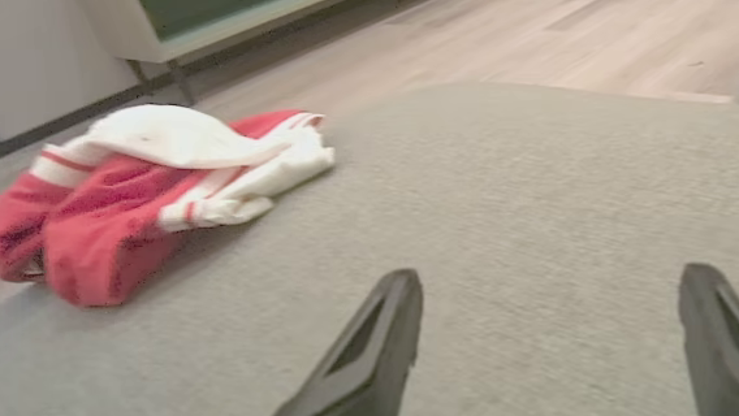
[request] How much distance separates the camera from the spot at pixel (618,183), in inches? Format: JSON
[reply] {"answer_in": 10.6}
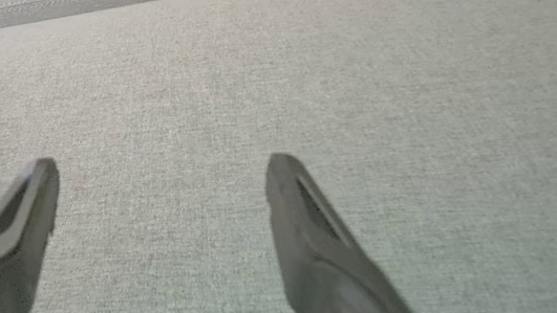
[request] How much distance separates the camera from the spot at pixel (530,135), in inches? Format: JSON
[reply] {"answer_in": 9.0}
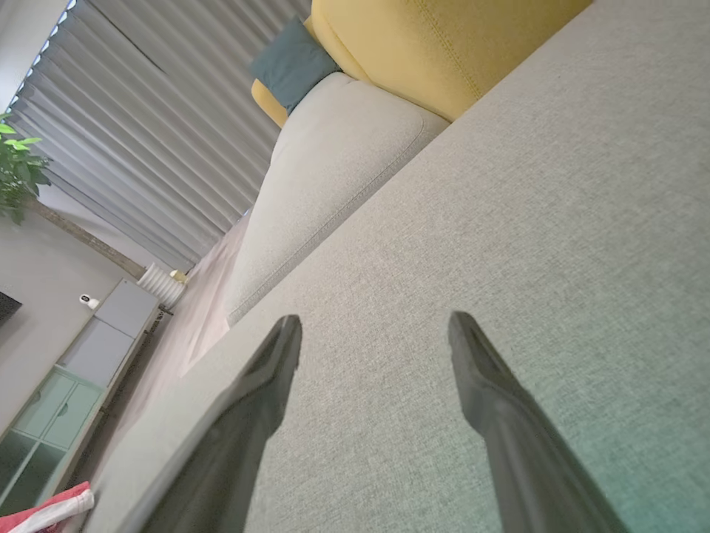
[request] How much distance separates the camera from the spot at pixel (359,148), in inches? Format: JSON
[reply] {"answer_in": 26.6}
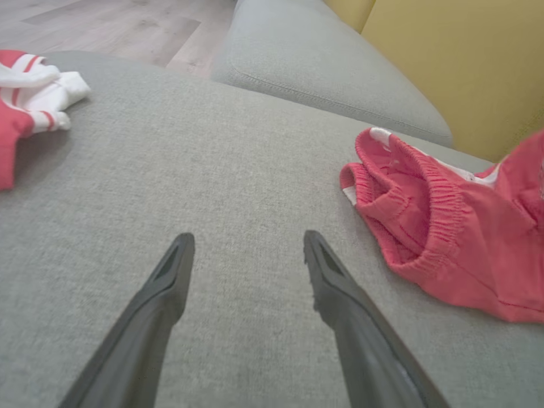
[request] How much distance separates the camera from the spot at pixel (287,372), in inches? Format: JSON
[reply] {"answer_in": 5.3}
